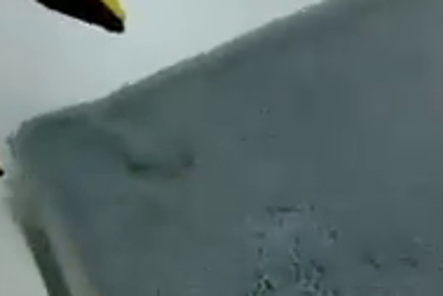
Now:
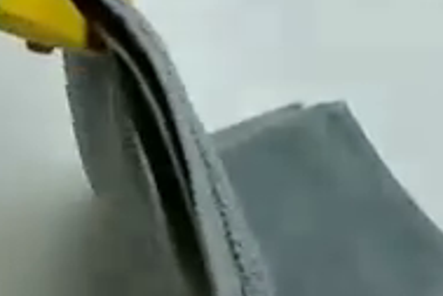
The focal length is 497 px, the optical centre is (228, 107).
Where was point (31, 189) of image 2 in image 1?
[36, 98]
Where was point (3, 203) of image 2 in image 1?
[1, 120]
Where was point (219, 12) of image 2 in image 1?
out of view
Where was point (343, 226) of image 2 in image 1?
[442, 75]
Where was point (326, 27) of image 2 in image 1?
out of view
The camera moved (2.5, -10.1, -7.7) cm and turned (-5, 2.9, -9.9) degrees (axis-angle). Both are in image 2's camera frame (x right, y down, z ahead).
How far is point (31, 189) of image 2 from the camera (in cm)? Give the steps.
Same point in image 1: (36, 98)
Lens distortion: too large to triangulate
Depth by eye ~ 32.1 cm
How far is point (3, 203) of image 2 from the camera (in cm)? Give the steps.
Same point in image 1: (1, 120)
Lens distortion: too large to triangulate
Depth by eye ~ 31.2 cm
